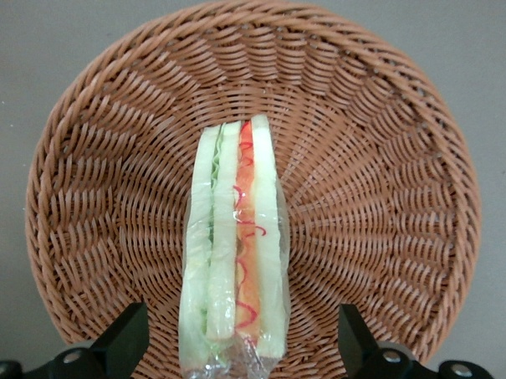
sideways and vertical correction to aim the gripper at the sandwich at x=234, y=250? Roughly is fine.
Answer:
That's 1cm to the left and 3cm up.
sideways and vertical correction to aim the gripper at the basket weave at x=376, y=167? Roughly is fine.
Answer:
That's 9cm to the right and 7cm up.
What is the depth gap between the gripper fingertips and the basket weave at x=376, y=167, along the approach direction only? Roughly is fine.
Answer:
The basket weave at x=376, y=167 is 9cm ahead.
